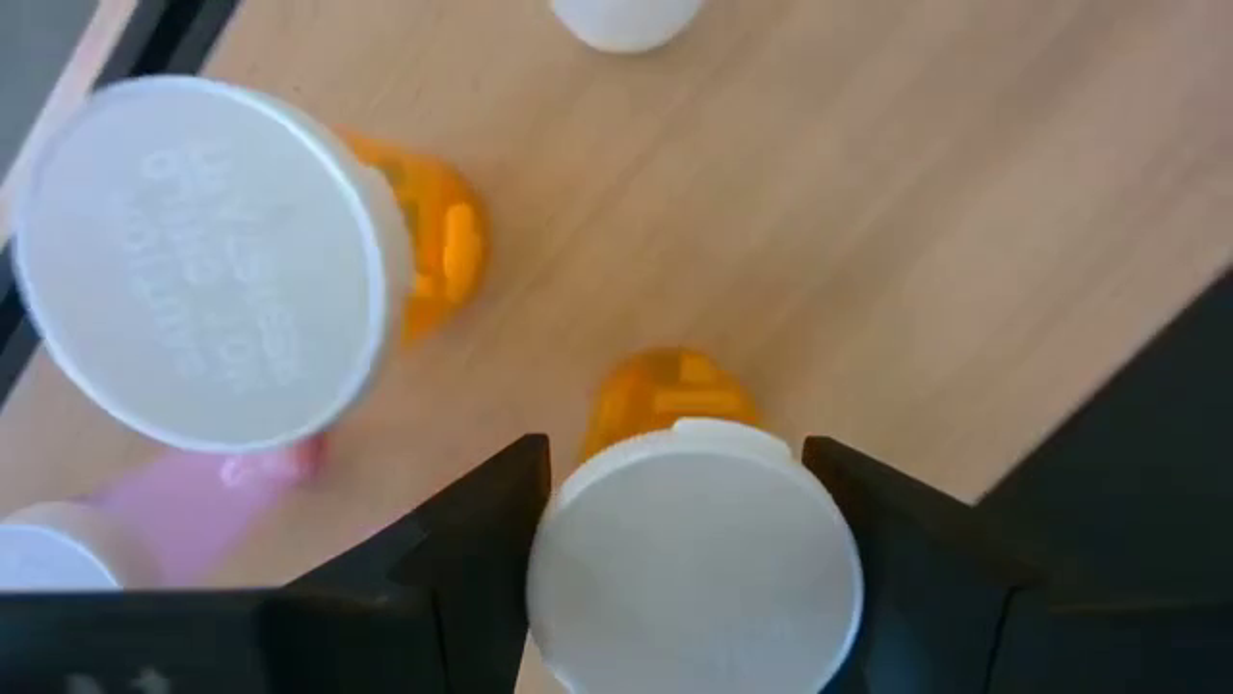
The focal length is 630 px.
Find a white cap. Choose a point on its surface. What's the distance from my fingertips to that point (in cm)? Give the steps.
Where the fingertips would meet: pixel (679, 462), depth ≈ 11.0 cm
White cap: pixel (696, 588), depth ≈ 7.7 cm
Forward = object depth - fingertip depth = 7.7 - 11.0 = -3.3 cm
Right of the fingertips ≈ -0.1 cm
Down from the fingertips ≈ 1.0 cm
Total distance = √(forward² + right² + down²) = √((-3.3)² + (-0.1)² + 1.0²) = 3.4 cm
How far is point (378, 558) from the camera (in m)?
0.064
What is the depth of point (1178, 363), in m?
0.141
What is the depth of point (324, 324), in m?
0.076
